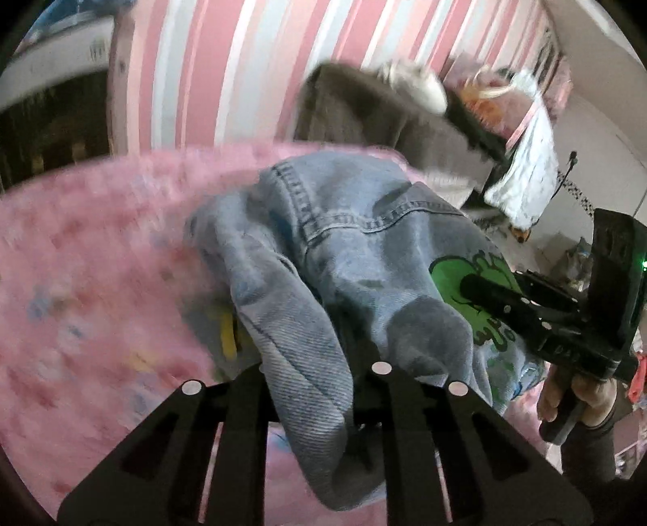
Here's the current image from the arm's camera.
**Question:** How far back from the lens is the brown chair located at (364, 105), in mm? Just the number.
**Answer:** 599

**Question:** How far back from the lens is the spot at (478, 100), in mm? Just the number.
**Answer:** 869

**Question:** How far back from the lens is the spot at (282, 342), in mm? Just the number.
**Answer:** 82

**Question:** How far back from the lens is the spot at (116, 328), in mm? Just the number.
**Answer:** 148

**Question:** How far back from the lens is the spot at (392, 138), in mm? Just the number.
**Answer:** 587

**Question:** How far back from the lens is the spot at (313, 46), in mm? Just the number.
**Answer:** 650

